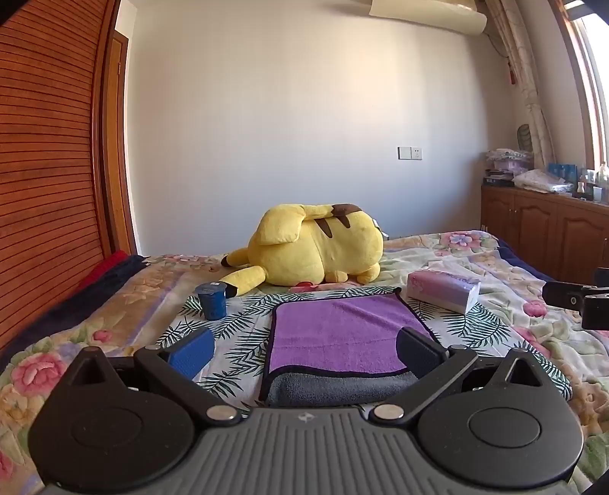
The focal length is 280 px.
Q1. What's the camera's distance to the floral bedspread at (114, 328)?
A1. 50.8 centimeters.

Q2. Does the gap between the lens and the blue cup at (211, 301) exceed 100 centimeters? Write 1 for yes and 0 for no.
A2. 0

Q3. How far away from the viewer does the purple towel at (343, 331) sit?
A3. 49.7 centimeters.

Q4. Not the pixel distance, the real one: how far is the floral bedspread at (114, 328) from the purple towel at (343, 331)?
A4. 48.9 centimeters.

Q5. Determine the distance from the yellow plush toy at (316, 244) to the blue cup at (211, 301).
A5. 33.9 centimeters.

Q6. Pick the farther one: the spot at (294, 45) or the tissue pack at (443, 291).
A6. The spot at (294, 45).

Q7. Depth to the yellow plush toy at (316, 244), please.
A7. 77.5 centimeters.

